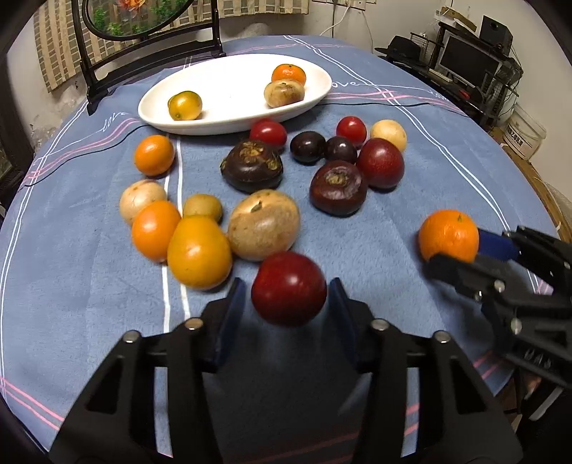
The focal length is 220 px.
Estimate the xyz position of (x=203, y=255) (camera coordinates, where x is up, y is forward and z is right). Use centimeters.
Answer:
(-1.4, 10.3, -4.1)

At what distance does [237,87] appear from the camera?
0.267m

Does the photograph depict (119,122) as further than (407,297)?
Yes

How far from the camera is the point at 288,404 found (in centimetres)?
8.5

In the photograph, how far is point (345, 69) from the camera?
33.1 centimetres

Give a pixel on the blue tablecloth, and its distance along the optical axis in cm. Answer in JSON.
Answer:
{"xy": [358, 232], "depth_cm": 14.6}

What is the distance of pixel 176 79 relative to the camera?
0.261 metres

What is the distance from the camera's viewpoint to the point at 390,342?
6.3 centimetres

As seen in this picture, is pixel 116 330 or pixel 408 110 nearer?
pixel 116 330

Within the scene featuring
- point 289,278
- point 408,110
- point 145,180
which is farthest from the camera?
point 408,110

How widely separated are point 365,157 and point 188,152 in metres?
0.159

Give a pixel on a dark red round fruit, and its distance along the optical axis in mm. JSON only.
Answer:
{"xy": [289, 288], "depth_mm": 92}

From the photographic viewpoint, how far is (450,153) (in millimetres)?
212

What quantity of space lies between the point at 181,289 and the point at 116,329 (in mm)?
58

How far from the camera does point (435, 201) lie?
166mm

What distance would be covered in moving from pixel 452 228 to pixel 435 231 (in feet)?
0.037

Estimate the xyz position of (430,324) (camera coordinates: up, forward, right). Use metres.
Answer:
(-0.061, 0.104, 0.089)

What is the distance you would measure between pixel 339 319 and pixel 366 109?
26.2cm

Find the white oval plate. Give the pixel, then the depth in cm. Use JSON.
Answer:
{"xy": [229, 121], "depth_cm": 16.9}

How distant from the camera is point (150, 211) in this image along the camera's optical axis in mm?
115
